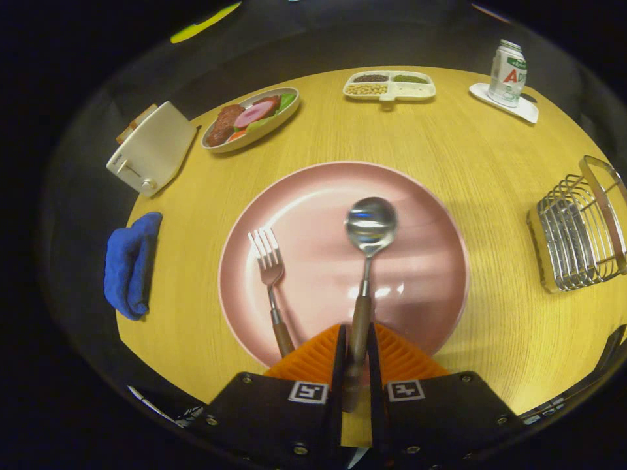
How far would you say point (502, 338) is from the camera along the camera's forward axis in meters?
0.095

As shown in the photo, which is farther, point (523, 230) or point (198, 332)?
point (198, 332)

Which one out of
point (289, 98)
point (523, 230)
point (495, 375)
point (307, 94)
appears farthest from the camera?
point (307, 94)

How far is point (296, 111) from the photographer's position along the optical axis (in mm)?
325

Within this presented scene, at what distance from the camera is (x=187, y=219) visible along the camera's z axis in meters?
0.282

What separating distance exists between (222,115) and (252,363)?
1.506 feet

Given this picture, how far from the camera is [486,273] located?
0.407 ft

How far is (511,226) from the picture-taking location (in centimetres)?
12.9

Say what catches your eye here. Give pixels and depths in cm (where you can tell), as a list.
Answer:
- blue cloth (130,264)
- white toaster (150,148)
- fork (269,264): 18.7 cm
- metal spoon (370,225): 16.6 cm
- white coaster (527,111)
- pink plate (418,262): 14.5 cm

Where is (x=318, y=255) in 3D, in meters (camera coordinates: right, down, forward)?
(0.004, 0.020, 0.178)

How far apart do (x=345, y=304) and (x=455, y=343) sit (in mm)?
92

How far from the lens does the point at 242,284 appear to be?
0.182 meters

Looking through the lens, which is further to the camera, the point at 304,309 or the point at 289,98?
the point at 289,98

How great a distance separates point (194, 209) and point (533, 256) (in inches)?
16.15

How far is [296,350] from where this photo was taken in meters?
0.106

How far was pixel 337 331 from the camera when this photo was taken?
0.422ft

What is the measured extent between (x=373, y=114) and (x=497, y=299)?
0.306m

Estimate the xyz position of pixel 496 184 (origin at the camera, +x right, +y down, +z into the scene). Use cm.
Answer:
(17.9, -6.3, 15.1)
